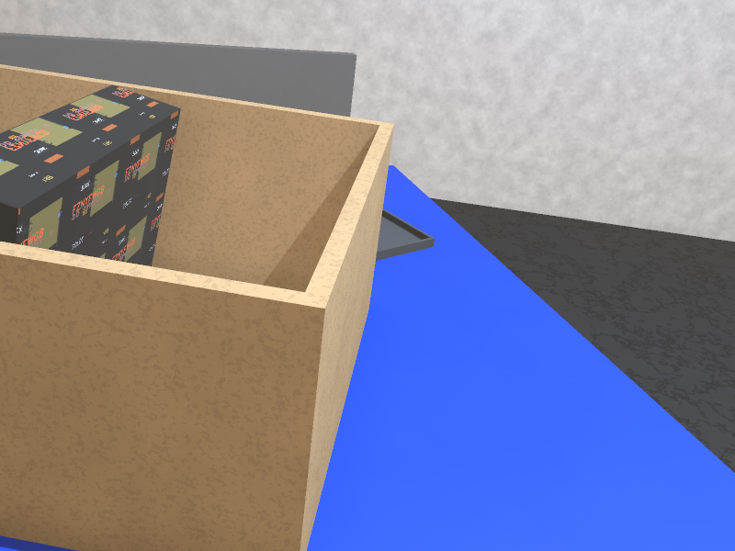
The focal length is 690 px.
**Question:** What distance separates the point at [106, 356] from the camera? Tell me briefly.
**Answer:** Depth: 30.2 centimetres.

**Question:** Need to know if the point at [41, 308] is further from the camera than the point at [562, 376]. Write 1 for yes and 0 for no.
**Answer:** 0

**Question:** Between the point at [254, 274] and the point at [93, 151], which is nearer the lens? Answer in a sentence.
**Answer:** The point at [93, 151] is nearer.

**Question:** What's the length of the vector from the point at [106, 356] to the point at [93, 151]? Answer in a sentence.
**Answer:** They're about 17.0 centimetres apart.

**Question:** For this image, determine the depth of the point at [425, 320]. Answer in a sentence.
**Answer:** That's 61.4 centimetres.

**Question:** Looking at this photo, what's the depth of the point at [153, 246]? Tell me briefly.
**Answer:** Around 58.6 centimetres.

